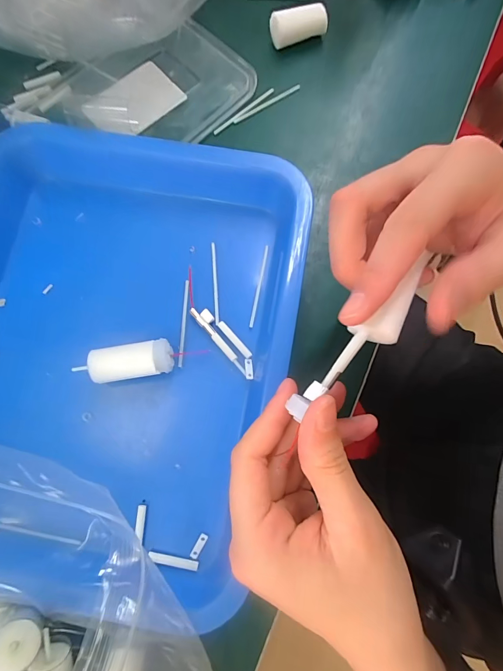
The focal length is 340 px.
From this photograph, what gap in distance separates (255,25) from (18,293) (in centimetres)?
29.0

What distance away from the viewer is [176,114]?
284 millimetres

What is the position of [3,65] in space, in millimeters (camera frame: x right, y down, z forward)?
(-207, -220, 306)

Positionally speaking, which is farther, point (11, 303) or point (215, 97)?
point (215, 97)

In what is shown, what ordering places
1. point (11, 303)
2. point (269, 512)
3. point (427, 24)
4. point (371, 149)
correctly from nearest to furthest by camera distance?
point (269, 512) < point (11, 303) < point (371, 149) < point (427, 24)

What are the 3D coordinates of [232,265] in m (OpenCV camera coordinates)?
(-0.014, -0.046, 0.243)

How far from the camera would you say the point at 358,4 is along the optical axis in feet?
1.02

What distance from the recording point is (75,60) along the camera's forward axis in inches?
11.85

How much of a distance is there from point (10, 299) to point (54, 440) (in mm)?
106

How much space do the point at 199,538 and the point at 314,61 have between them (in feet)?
1.20

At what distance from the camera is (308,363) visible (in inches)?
9.53

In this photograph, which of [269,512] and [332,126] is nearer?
[269,512]

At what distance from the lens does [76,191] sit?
9.76 inches

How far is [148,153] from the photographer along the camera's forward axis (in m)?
0.24

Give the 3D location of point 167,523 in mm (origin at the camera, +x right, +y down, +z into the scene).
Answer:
(-52, 116, 195)

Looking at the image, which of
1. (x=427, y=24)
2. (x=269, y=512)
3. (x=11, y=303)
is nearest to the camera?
(x=269, y=512)

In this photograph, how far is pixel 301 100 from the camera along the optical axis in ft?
0.95

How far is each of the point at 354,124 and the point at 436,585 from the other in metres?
0.38

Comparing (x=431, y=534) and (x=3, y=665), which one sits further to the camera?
(x=431, y=534)

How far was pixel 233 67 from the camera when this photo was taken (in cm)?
29.6

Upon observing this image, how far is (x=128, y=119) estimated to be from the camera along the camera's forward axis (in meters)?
0.28

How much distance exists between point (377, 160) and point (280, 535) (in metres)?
0.27
